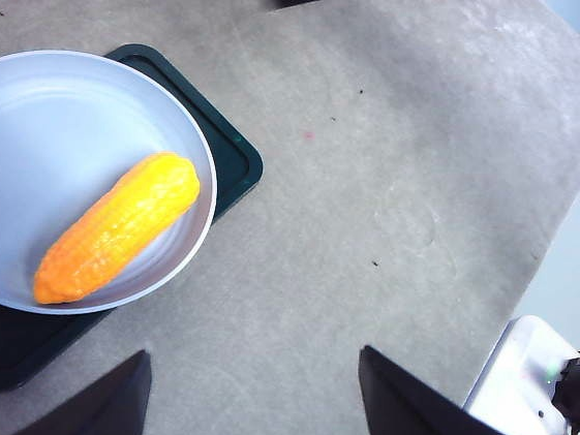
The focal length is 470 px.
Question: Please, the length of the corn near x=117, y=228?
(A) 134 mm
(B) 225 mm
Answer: (A)

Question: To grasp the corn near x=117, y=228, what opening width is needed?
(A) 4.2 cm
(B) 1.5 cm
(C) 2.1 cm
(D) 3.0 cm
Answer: (A)

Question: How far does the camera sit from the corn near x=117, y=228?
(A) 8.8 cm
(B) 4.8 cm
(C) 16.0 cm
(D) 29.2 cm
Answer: (D)

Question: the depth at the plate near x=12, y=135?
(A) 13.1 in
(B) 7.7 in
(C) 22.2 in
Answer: (A)

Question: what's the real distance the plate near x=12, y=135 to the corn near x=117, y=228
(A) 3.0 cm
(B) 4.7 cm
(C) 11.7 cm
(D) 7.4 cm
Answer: (C)

